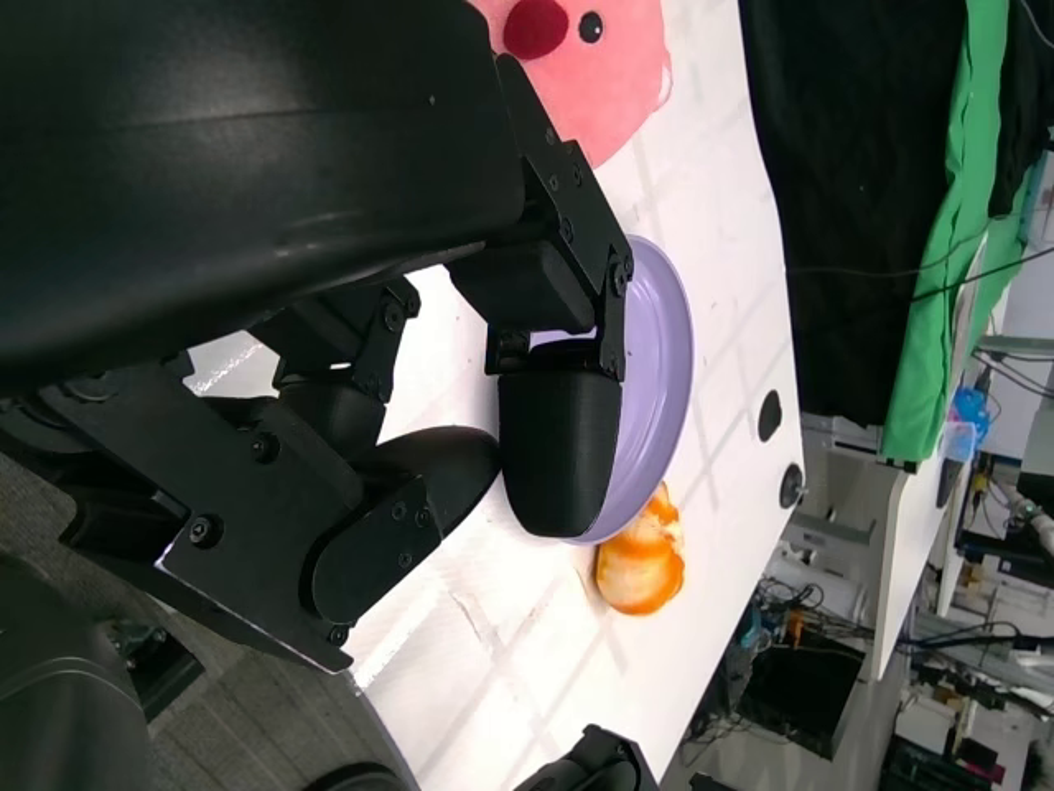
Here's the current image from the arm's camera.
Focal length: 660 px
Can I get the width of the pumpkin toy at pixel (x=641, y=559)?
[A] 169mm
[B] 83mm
B
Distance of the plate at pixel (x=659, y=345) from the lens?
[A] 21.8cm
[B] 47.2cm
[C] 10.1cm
B
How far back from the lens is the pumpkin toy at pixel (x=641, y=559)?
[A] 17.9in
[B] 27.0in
A
